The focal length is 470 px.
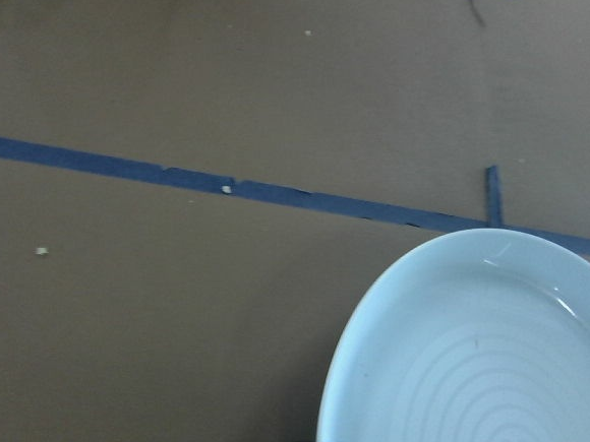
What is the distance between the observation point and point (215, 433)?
0.17m

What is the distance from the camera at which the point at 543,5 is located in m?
0.33

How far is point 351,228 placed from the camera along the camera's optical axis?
0.22 metres

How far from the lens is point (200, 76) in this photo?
23.6cm

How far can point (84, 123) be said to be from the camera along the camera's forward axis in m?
0.21

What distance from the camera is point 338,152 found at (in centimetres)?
23.8

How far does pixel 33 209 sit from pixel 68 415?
0.08 meters

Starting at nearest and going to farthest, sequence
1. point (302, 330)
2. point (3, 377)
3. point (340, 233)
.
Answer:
point (3, 377) → point (302, 330) → point (340, 233)

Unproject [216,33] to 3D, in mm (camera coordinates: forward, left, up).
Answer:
(250, 42, 100)

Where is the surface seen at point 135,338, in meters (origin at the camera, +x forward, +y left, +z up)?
(0.179, 0.061, -0.045)

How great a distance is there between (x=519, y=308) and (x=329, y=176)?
0.10 metres

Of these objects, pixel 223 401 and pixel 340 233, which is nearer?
pixel 223 401

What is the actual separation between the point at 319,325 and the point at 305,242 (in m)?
0.04

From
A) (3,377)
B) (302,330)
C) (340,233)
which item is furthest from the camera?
(340,233)

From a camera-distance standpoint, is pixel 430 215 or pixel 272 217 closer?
pixel 272 217

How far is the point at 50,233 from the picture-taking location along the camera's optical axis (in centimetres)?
18.7

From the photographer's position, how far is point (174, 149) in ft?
0.71

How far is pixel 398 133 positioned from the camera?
253 millimetres

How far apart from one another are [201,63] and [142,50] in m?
0.03

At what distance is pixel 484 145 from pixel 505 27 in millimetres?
102

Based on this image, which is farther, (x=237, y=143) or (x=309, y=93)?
(x=309, y=93)

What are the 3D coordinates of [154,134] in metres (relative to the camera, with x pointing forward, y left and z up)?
(0.216, 0.065, 0.040)

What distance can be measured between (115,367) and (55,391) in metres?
0.02
